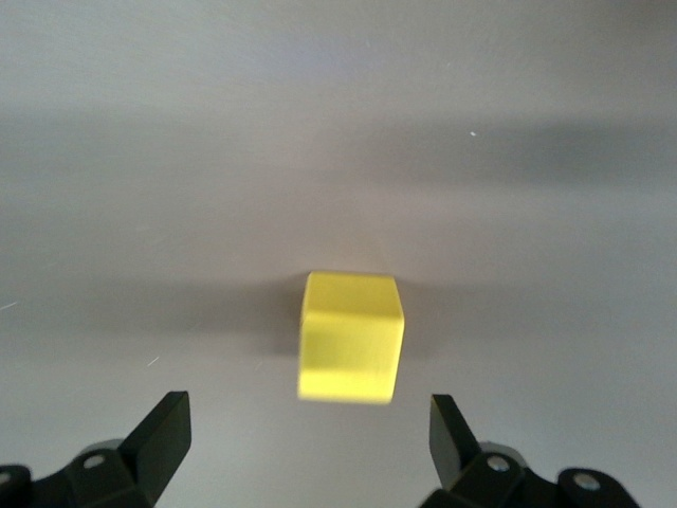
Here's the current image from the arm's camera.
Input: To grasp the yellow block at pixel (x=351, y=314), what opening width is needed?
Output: Approx. 1.9 inches
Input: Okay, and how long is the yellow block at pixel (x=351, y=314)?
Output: Approx. 2.8 inches
